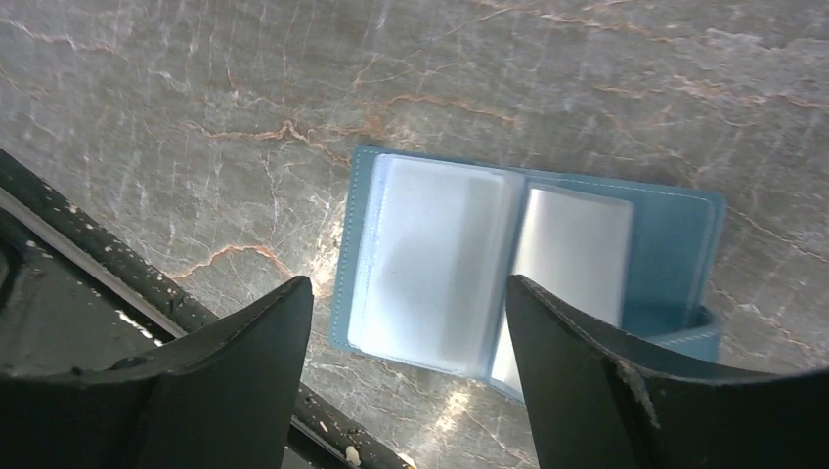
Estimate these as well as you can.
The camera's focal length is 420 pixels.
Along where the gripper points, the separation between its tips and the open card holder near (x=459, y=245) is 3.7 centimetres.
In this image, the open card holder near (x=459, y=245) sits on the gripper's right.
